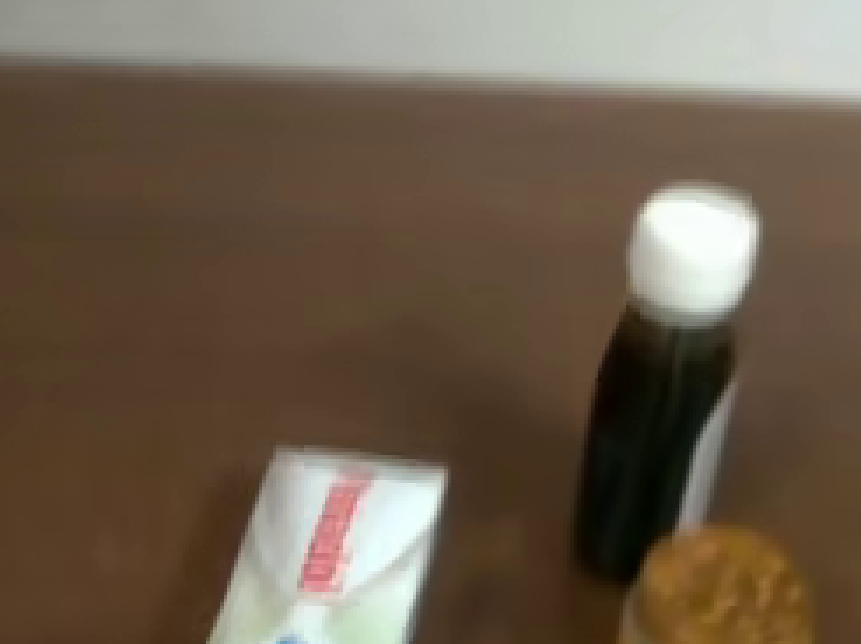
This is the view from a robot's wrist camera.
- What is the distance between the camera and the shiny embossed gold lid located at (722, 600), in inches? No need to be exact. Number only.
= 10
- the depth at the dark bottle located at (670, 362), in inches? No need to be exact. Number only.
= 12
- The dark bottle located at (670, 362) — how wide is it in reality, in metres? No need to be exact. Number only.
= 0.03
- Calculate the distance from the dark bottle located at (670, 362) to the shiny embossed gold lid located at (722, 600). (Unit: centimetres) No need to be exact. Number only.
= 6
